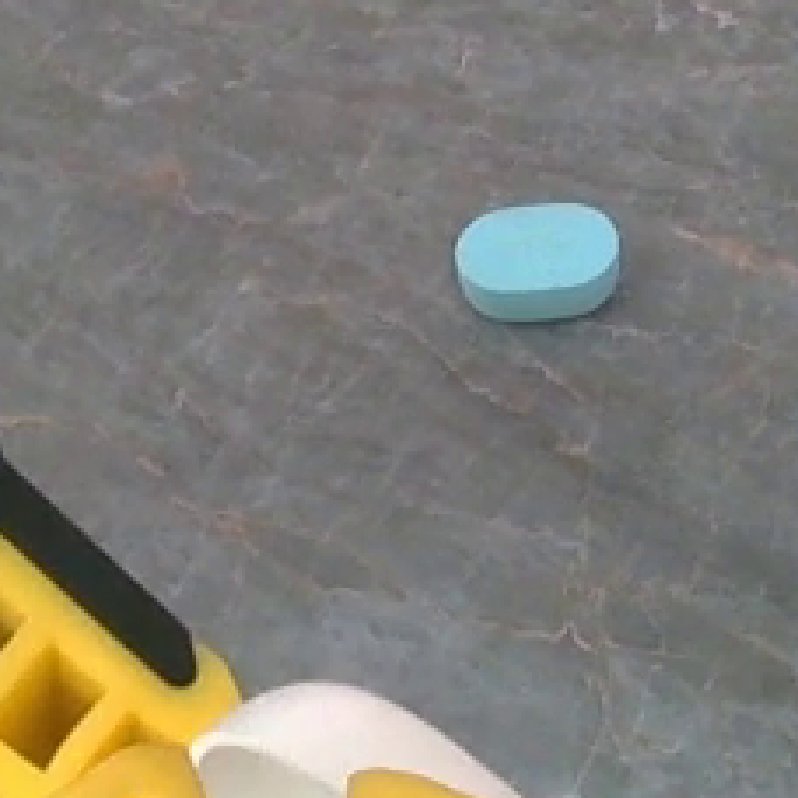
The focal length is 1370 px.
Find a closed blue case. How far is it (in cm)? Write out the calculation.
Location: (537, 260)
Endpoints: (456, 264), (621, 264)
Span in the image = 621 - 456 = 165 px
Physical span ~ 5.9 cm
Distance = focal length * physical span / span in the image = 1370 * 5.9 / 165 = 49.0 cm
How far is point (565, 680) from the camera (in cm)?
42.9
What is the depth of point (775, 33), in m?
0.568
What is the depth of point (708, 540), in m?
0.446
